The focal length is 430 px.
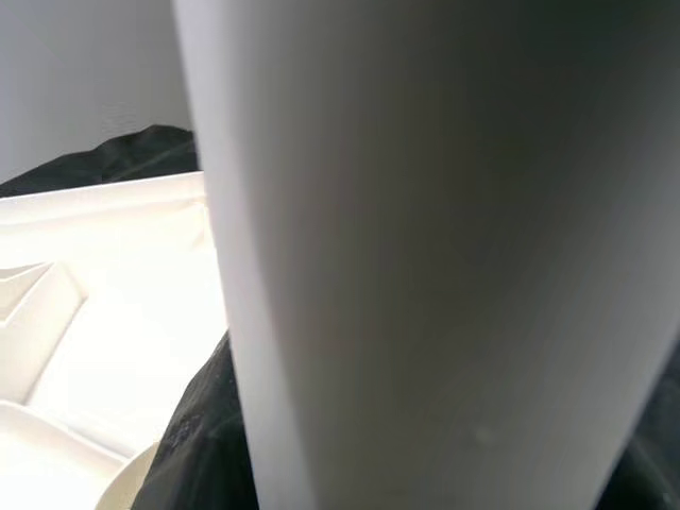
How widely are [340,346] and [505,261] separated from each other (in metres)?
0.027

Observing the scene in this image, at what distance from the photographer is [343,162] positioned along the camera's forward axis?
0.067 metres

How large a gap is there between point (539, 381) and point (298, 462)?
0.040 metres

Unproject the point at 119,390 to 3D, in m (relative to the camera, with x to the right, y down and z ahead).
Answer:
(-0.145, 0.093, 0.281)

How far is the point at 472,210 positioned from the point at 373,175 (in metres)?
0.015

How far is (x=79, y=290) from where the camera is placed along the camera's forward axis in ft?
1.168

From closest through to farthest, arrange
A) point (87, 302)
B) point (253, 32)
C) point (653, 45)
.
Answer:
point (653, 45), point (253, 32), point (87, 302)

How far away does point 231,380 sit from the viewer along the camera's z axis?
71mm

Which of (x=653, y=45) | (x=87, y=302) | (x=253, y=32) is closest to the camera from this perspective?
(x=653, y=45)

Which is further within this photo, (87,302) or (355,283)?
(87,302)

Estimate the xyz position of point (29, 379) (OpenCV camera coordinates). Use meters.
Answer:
(-0.212, 0.089, 0.292)

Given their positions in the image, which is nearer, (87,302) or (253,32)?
(253,32)

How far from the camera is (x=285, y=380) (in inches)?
2.70

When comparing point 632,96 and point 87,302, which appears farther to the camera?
point 87,302

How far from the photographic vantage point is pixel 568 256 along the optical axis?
0.059m

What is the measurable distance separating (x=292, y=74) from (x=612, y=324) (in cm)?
5.4

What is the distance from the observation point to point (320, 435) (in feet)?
0.225

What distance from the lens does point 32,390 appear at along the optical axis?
0.285 metres

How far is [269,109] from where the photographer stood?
0.048 meters

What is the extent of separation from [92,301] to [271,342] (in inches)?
13.54

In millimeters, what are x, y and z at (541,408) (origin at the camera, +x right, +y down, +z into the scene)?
(29, 23, 62)

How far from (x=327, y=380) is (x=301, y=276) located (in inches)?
0.65

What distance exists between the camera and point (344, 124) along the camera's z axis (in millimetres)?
65
